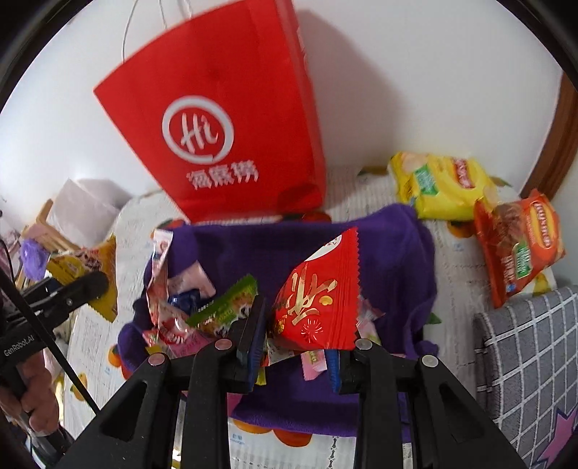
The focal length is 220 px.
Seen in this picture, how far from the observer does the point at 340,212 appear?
0.30m

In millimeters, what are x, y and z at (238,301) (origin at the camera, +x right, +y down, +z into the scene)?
(-45, 45, 173)

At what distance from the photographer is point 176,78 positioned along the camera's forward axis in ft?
0.45

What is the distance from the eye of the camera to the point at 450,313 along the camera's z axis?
0.19 m

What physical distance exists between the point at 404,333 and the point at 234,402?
16.0 centimetres

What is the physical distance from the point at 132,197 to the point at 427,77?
2.207 ft

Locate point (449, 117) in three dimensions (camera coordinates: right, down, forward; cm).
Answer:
(23.4, -19.3, 23.1)

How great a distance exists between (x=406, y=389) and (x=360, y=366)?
21 mm

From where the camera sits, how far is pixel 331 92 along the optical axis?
246 millimetres

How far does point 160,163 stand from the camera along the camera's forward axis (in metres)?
0.23

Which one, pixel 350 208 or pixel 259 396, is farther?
pixel 350 208

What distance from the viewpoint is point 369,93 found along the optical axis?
23.8cm

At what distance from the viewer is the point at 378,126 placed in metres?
0.28

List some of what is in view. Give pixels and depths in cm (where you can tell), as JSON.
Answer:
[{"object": "red snack packet", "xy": [318, 303], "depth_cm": 7.8}, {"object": "orange chip pack", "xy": [516, 245]}, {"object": "yellow chip pack", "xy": [440, 184], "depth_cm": 22.9}]

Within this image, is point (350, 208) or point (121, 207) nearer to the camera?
point (350, 208)

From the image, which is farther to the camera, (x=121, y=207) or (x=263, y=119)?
(x=121, y=207)

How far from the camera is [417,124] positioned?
10.24 inches

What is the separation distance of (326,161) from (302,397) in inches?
13.19
